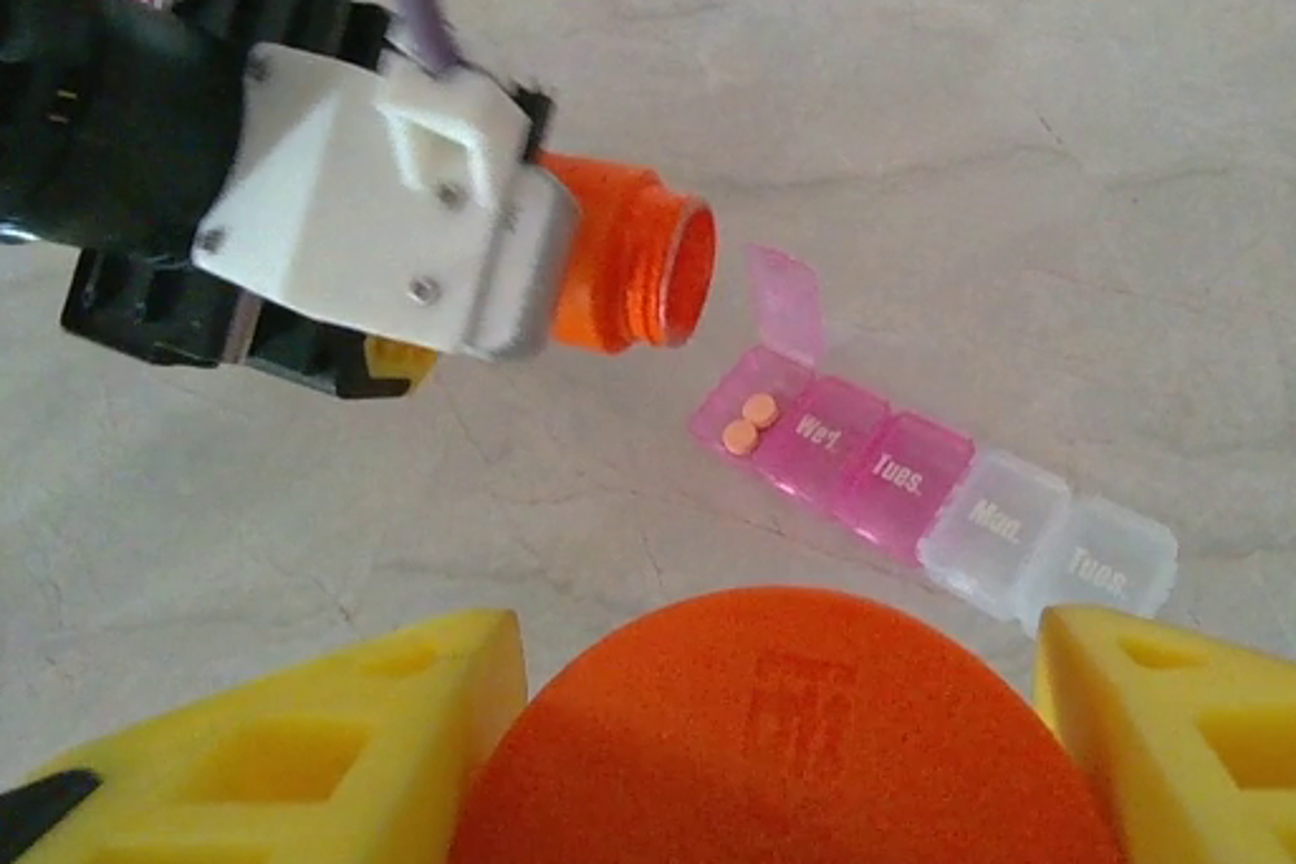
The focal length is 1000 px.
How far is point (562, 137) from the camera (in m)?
0.47
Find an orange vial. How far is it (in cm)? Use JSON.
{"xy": [640, 274], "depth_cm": 25.2}
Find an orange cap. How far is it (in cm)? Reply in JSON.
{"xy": [756, 738], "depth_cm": 7.0}
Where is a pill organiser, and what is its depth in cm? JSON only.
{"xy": [994, 526], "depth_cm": 26.9}
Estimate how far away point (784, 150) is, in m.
0.42
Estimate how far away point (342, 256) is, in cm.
20.2
